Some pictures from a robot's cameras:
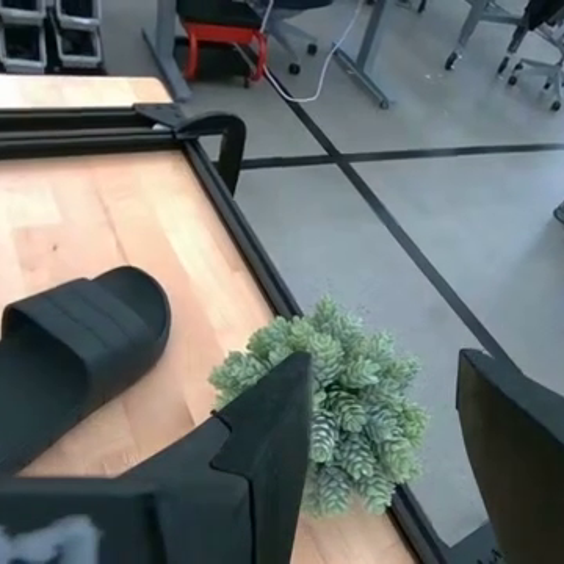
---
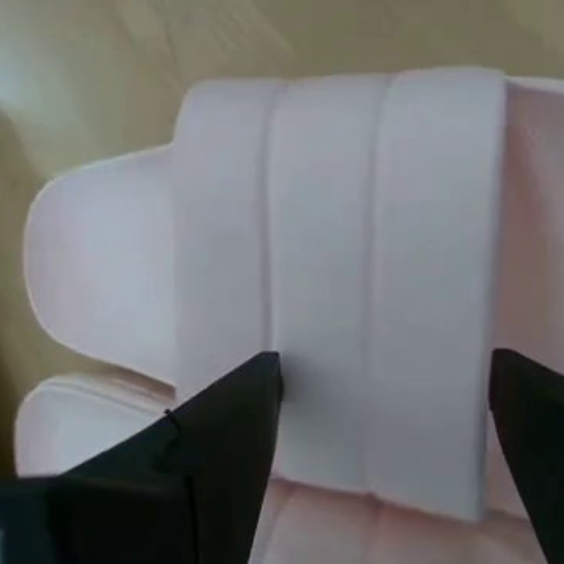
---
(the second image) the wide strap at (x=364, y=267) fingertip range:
2.3 centimetres
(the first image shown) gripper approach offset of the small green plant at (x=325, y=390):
18.2 centimetres
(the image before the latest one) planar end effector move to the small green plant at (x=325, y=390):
left 1.7 centimetres and down 12.0 centimetres
